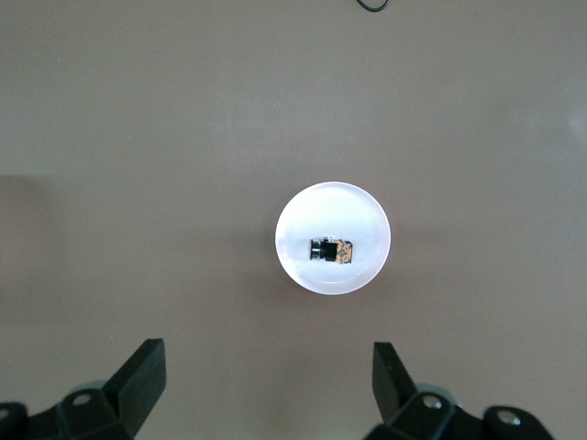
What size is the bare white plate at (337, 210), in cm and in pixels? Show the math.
True size ~ 18.5 cm
Opposite edges: (292, 278), (373, 198)
Apparent size = sqrt((373 - 292)**2 + (278 - 198)**2) = 114 px
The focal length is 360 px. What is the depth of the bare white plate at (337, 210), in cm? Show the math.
Distance = focal length * true size / apparent size = 360 * 18.5 / 114 = 58.4 cm
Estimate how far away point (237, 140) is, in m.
0.574
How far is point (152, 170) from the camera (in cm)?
58.2
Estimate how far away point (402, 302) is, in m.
0.604
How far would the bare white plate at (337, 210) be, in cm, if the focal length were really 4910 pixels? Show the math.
Distance = focal length * true size / apparent size = 4910 * 18.5 / 114 = 796.8 cm
